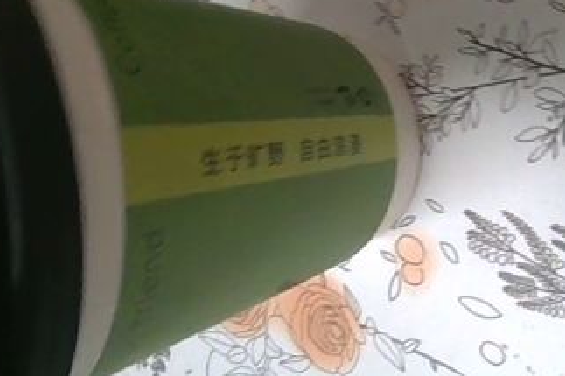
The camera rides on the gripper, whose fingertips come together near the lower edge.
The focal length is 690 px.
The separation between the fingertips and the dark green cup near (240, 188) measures 3 cm.
